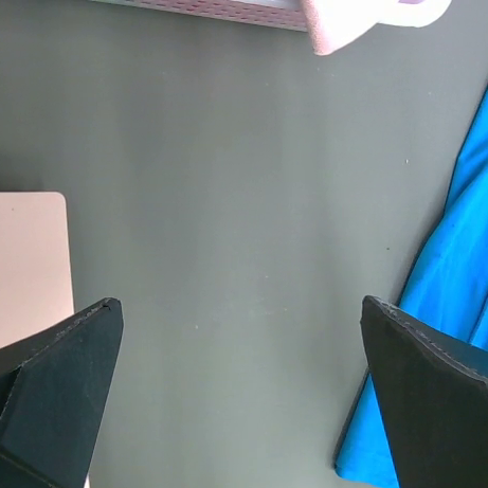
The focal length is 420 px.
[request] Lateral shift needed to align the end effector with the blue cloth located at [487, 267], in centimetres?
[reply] Just about 25.6 centimetres right.
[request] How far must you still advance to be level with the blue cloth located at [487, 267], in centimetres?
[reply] Close to 18.5 centimetres.
